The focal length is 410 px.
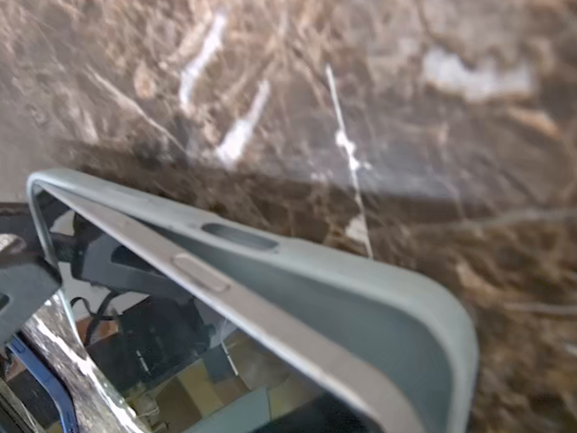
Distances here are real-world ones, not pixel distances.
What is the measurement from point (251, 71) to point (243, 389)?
0.07 m

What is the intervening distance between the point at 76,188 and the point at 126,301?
1.43 inches

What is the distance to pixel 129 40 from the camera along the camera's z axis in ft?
0.35

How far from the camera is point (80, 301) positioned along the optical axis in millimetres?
152

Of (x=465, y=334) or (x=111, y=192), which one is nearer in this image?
(x=465, y=334)

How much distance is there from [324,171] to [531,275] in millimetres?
40

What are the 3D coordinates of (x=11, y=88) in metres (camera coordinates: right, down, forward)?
(-0.099, -0.042, 0.156)

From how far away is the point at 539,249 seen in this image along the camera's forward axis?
60 millimetres

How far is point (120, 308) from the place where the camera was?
138 millimetres

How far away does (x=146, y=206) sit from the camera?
0.11 metres

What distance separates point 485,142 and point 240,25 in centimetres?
5.1

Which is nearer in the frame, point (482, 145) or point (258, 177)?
point (482, 145)

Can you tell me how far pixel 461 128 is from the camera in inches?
2.45

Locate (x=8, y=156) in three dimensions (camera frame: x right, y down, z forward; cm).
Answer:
(-11.6, -2.2, 17.8)

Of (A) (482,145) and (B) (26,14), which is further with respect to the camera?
(B) (26,14)

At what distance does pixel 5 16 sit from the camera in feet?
0.46

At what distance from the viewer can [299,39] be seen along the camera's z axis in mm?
76
